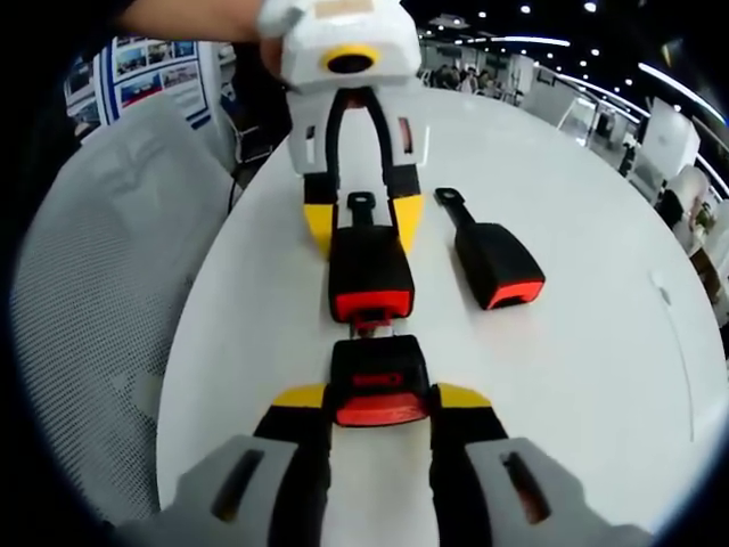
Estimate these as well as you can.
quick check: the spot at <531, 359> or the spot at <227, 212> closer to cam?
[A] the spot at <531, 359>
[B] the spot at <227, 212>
[A] the spot at <531, 359>

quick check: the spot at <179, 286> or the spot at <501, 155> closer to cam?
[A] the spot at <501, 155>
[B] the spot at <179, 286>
[B] the spot at <179, 286>

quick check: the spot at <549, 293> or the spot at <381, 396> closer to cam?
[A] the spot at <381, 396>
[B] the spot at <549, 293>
[A] the spot at <381, 396>

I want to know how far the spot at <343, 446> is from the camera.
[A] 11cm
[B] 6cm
[A] 11cm

